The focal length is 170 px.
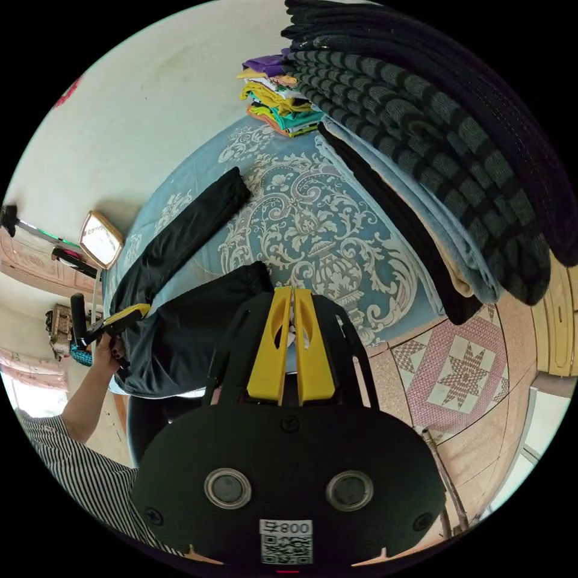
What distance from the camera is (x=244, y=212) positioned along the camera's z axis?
30.2cm

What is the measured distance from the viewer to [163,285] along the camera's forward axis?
0.37m

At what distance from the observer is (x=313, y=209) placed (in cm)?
24.5

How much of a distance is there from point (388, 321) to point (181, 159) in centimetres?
96.3

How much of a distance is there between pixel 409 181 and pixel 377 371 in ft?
2.22

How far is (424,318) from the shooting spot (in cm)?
17.3

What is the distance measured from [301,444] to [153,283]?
0.53 metres

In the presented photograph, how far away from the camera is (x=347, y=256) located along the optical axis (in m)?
0.21

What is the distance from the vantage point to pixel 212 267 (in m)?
0.30

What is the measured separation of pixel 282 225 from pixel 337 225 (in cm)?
9.0

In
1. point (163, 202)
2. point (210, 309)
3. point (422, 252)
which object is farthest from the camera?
point (163, 202)

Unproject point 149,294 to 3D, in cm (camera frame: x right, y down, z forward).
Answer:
(-40.5, -0.1, 37.9)

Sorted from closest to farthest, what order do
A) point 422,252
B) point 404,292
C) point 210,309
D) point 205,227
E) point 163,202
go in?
1. point 422,252
2. point 404,292
3. point 210,309
4. point 205,227
5. point 163,202

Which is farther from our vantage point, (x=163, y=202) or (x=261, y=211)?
(x=163, y=202)

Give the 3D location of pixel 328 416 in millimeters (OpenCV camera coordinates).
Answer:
(12, 40, 46)

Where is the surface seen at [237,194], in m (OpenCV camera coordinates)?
(-0.110, -0.205, 0.301)

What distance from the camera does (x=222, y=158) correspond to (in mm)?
403

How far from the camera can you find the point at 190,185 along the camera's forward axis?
0.44 metres

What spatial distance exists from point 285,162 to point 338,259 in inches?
10.02

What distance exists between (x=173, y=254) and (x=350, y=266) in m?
0.41

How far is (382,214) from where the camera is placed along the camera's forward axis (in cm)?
18.6

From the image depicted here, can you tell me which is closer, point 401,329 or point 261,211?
point 401,329

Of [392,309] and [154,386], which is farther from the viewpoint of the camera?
[154,386]
